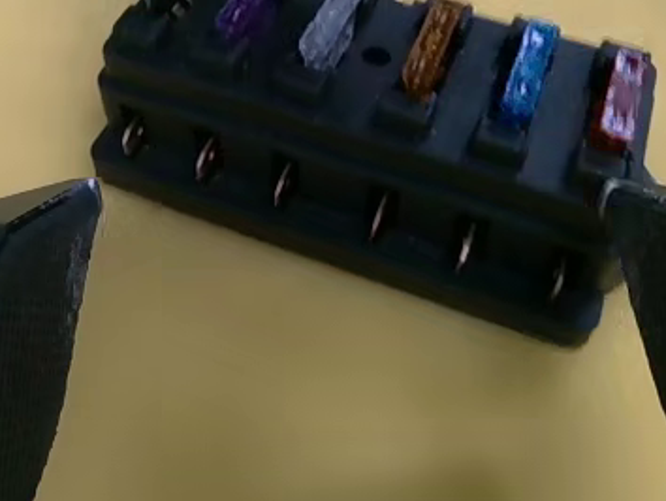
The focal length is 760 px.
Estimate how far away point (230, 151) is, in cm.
13.6
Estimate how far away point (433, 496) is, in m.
0.112
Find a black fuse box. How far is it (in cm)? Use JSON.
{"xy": [418, 194], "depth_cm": 12.3}
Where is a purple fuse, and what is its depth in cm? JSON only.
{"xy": [247, 14], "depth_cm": 13.2}
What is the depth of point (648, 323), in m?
0.090
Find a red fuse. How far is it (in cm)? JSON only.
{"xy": [614, 123], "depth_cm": 11.8}
